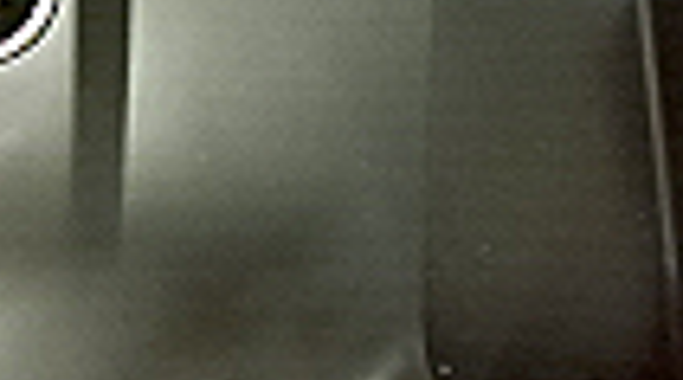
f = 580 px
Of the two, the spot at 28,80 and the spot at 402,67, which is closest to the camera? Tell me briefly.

The spot at 28,80.

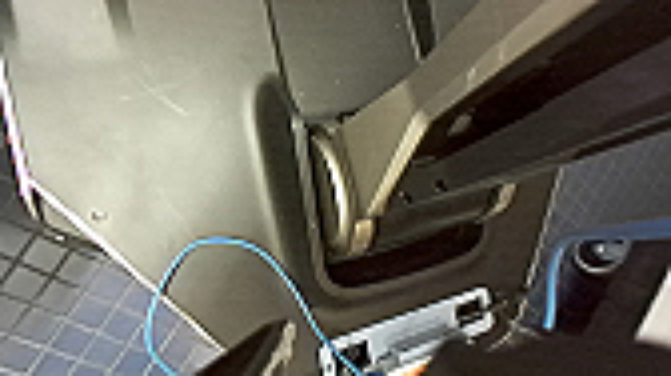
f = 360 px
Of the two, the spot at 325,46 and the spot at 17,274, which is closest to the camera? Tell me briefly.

The spot at 325,46.

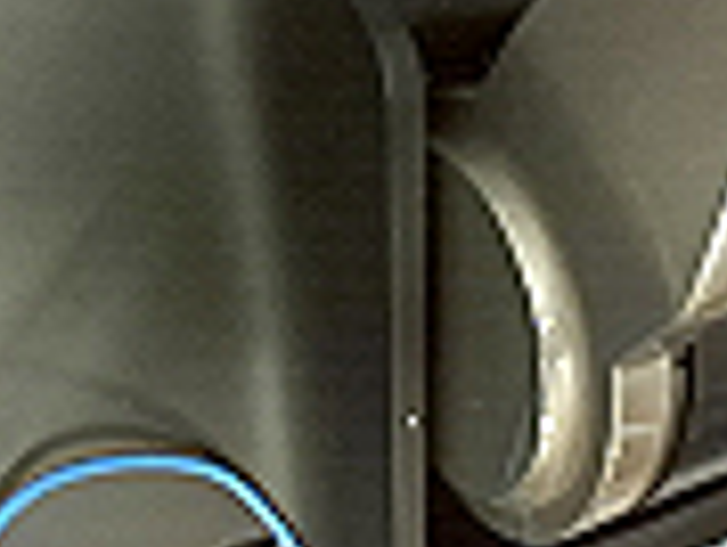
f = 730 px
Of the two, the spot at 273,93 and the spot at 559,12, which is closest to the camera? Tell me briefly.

The spot at 559,12.

